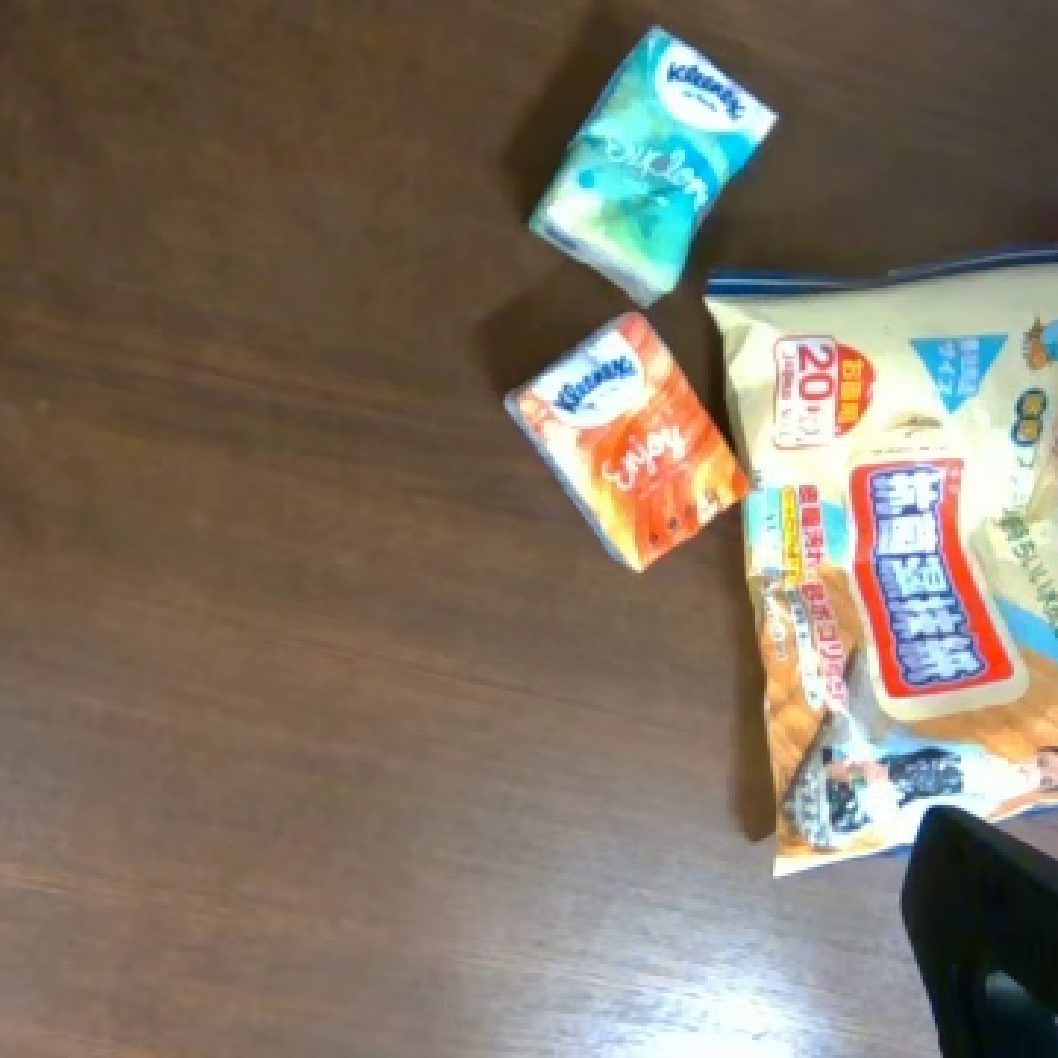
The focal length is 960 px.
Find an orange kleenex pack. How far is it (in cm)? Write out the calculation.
Position in the image: (615, 424)
Opposite edges: (570, 354), (697, 531)
Size in pixels = √((697 − 570)² + (531 − 354)²) = 218 px
Physical size ≈ 7.4 cm
Depth = focal length × physical size / size in pixels = 960 × 7.4 / 218 = 32.6 cm
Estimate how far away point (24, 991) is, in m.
0.34
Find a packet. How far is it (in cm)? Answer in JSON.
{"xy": [903, 377], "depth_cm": 32.5}
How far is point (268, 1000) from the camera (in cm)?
35.0
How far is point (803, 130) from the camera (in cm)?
34.8
